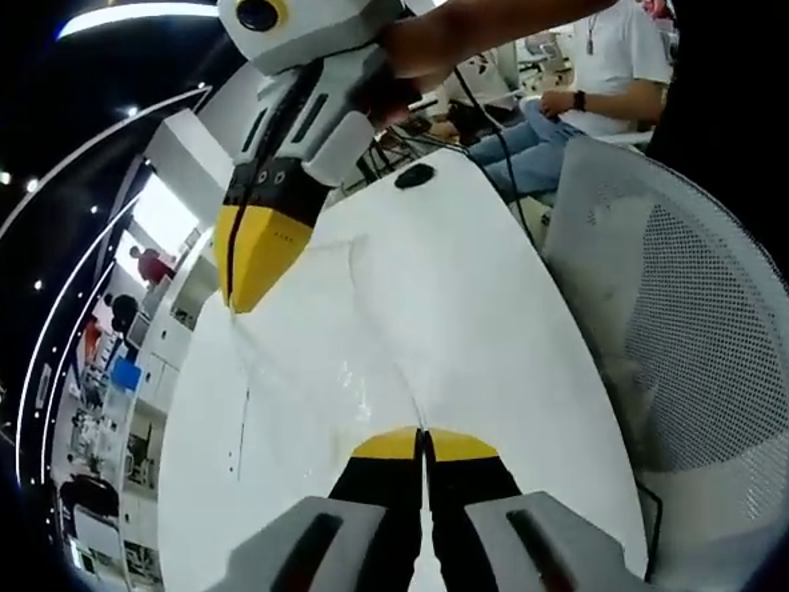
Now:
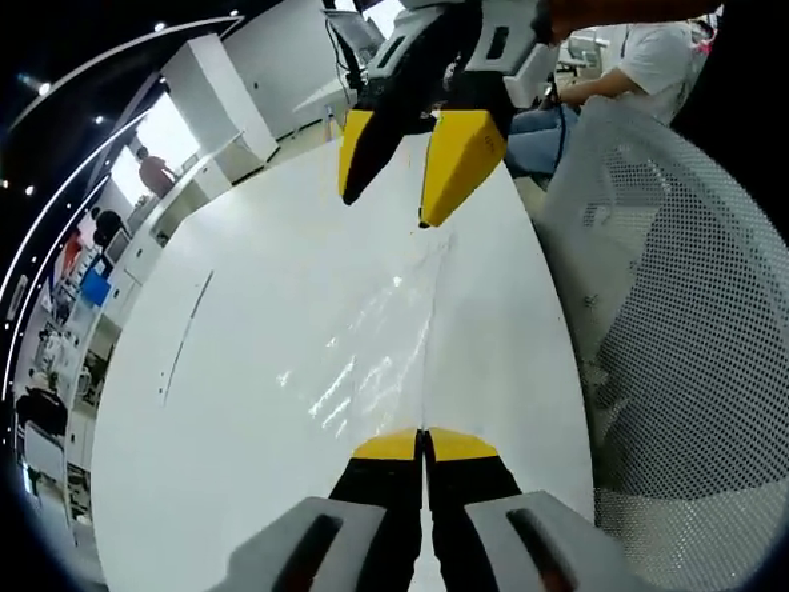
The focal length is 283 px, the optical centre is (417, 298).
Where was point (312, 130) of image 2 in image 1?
hidden
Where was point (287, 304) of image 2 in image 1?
[344, 375]
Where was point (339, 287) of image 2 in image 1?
[389, 352]
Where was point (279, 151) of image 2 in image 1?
hidden
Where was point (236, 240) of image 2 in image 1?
[271, 318]
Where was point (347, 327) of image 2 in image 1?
[406, 386]
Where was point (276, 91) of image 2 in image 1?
hidden
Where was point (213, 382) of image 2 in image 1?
[288, 453]
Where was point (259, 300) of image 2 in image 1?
[314, 374]
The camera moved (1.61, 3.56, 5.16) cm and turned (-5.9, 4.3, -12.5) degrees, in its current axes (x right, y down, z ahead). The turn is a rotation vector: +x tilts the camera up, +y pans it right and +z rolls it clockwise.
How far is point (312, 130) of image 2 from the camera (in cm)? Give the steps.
In image 1: hidden, so can't triangulate
Depth ≈ 376.9 cm
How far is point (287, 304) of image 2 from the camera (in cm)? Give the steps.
In image 1: (344, 375)
Lens distortion: too large to triangulate
Depth ≈ 34.8 cm
